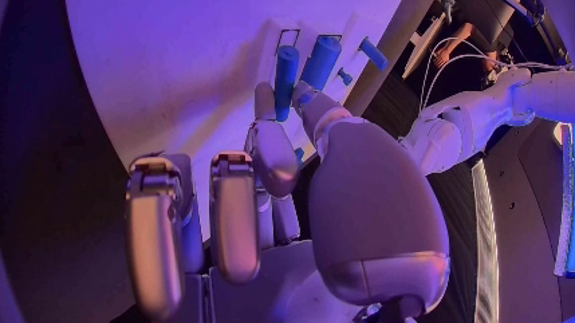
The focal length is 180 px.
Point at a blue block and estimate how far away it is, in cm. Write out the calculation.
Pixel: (322, 59)
Edge pixels: (311, 55), (335, 66)
Size in pixels = sqrt((335 - 311)^2 + (66 - 55)^2) = 26 px
Physical size ≈ 2.2 cm
Depth = focal length * physical size / size in pixels = 180 * 2.2 / 26 = 15.2 cm
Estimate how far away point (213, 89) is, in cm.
11.4
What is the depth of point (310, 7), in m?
0.130
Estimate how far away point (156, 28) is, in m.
0.062
